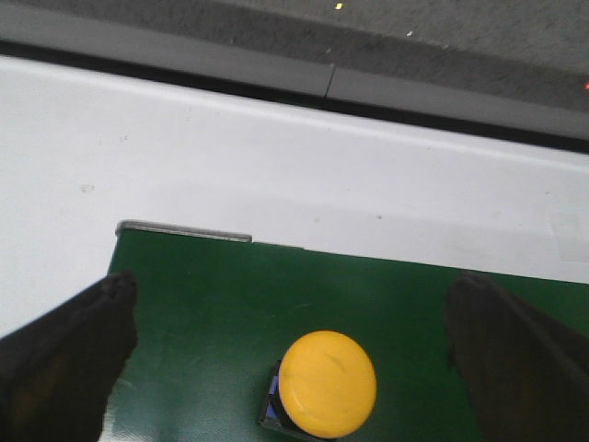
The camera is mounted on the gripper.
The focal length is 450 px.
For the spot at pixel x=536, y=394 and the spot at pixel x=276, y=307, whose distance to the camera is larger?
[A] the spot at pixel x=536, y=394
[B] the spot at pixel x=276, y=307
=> B
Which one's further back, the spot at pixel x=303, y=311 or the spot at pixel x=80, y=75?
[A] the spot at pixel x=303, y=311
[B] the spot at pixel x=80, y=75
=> B
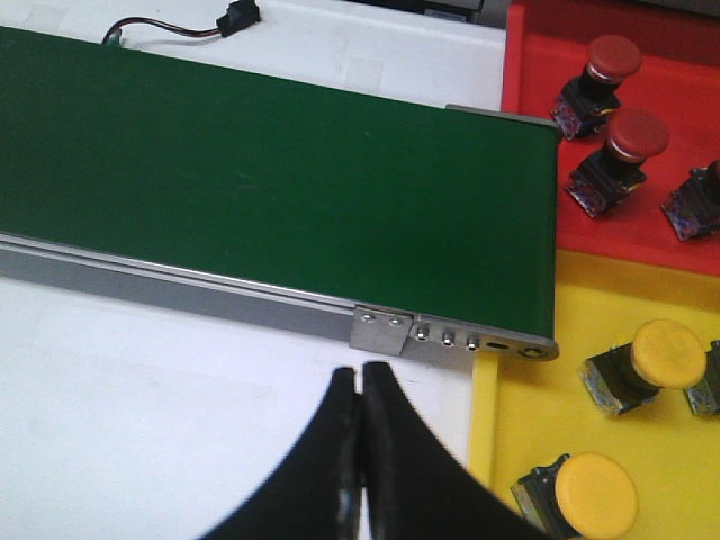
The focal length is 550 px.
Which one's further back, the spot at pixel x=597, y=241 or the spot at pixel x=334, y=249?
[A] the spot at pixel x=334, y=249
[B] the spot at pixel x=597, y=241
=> B
